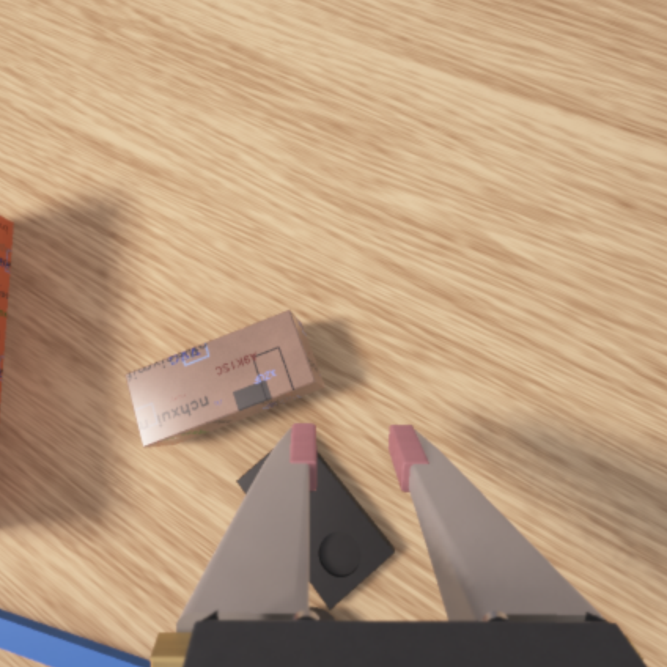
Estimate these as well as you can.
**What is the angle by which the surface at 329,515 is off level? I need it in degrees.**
0

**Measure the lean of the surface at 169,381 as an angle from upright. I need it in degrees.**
90

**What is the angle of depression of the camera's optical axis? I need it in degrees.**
77

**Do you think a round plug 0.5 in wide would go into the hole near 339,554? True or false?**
True

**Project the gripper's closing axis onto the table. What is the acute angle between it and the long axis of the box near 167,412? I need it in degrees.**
21

